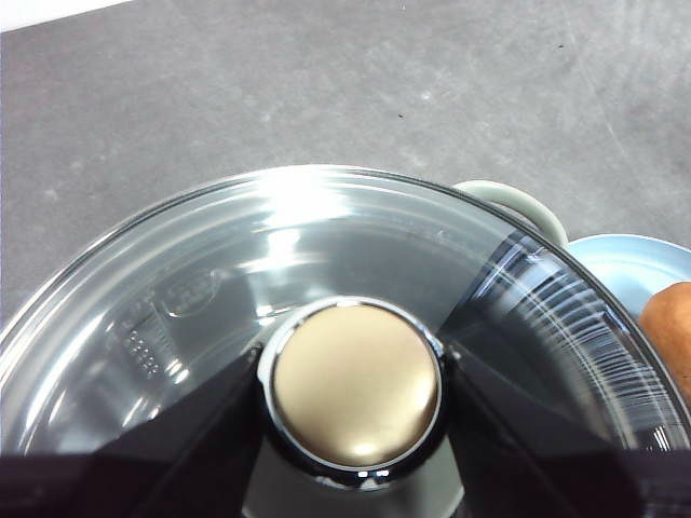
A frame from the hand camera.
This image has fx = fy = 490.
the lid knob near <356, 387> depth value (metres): 0.103
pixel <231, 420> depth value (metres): 0.104
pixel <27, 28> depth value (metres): 0.488
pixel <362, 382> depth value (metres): 0.104
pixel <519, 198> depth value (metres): 0.242
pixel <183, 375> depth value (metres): 0.195
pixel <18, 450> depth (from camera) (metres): 0.157
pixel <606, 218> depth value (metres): 0.407
